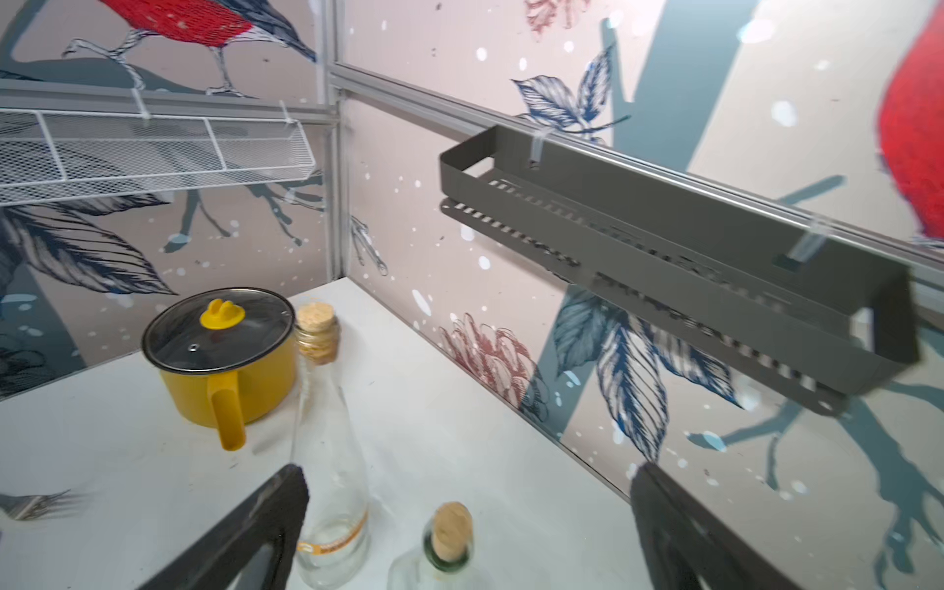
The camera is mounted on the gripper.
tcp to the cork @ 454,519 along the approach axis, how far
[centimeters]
4.8 cm

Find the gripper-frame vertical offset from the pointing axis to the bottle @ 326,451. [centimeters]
down 13.0 cm

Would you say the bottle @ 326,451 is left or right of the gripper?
left

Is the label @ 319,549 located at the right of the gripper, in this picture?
no

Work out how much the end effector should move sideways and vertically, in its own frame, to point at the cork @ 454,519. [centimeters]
left 1.0 cm, down 9.8 cm

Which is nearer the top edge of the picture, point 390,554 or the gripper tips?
the gripper tips

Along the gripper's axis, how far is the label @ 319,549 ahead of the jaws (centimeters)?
10.6 cm

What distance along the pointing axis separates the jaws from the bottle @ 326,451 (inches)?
4.5 in

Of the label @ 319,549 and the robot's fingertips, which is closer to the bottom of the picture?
the label @ 319,549

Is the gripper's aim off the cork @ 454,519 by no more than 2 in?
no

